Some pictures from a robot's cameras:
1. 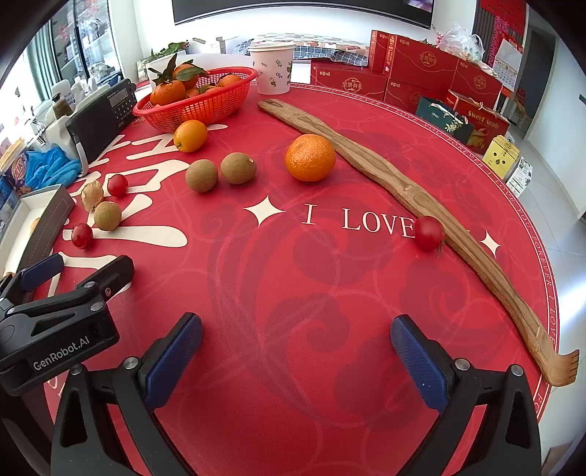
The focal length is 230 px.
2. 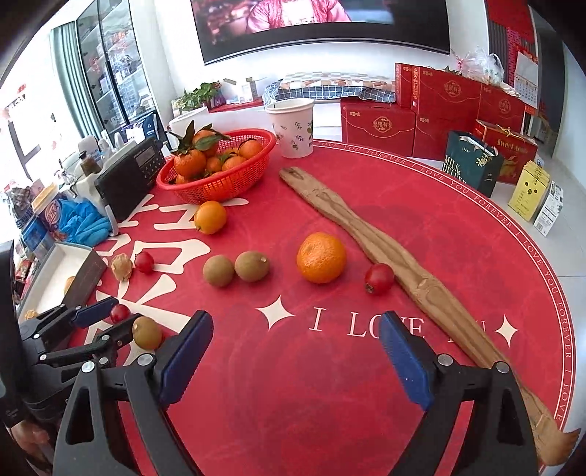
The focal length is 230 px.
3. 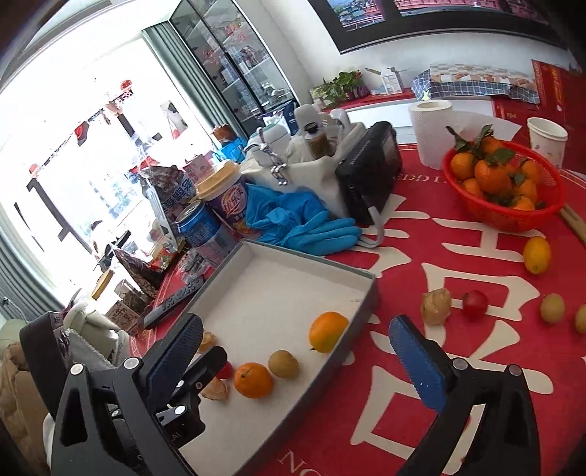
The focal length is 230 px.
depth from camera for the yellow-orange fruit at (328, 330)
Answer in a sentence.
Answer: The depth is 16.9 cm.
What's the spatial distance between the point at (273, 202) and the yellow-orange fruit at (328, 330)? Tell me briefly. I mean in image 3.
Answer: roughly 21.9 cm
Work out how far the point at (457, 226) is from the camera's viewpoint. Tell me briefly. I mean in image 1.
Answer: Maybe 13.7 cm.
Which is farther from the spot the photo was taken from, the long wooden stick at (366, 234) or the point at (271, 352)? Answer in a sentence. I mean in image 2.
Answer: The farther one is the long wooden stick at (366, 234).
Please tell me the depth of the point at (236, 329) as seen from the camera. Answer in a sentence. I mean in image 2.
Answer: I'd say 15.4 cm.
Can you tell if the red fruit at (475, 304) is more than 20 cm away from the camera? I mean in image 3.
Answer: no
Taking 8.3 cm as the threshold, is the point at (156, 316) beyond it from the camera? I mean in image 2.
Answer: yes
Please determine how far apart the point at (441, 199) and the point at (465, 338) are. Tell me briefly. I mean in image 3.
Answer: 18.6 cm or so.
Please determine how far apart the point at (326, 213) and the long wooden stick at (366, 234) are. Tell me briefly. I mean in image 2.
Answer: Somewhere around 4.8 cm.
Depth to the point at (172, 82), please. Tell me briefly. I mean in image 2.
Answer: Somewhere near 139.8 cm.
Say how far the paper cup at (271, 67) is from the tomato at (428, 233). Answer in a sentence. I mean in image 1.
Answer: It's about 29.6 cm.
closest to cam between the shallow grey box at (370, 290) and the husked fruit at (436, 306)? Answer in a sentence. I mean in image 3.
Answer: The husked fruit is in front.
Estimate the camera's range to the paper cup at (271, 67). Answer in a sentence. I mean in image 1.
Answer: That's 24.0 cm.
